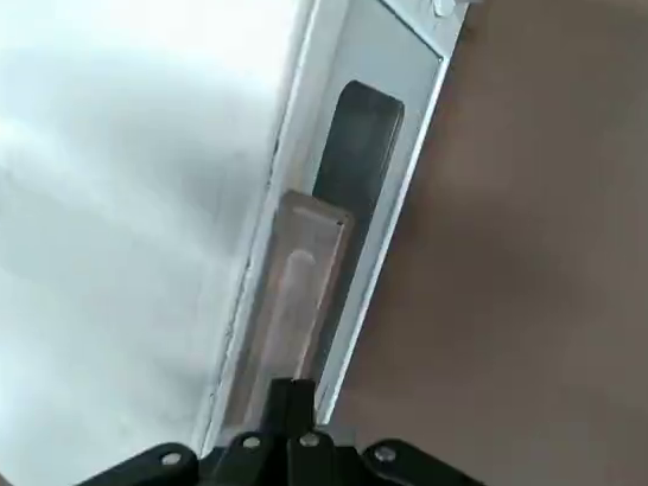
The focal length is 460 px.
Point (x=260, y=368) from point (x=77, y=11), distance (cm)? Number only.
16.5

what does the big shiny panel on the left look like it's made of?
It looks like smooth, silvery metal.

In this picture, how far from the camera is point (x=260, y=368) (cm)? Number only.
18.5

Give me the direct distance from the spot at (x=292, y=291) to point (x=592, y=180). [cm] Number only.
20.5

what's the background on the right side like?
a plain, blurry brown surface

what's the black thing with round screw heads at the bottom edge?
the robot's gripper

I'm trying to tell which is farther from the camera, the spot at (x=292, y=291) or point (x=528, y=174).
point (x=528, y=174)

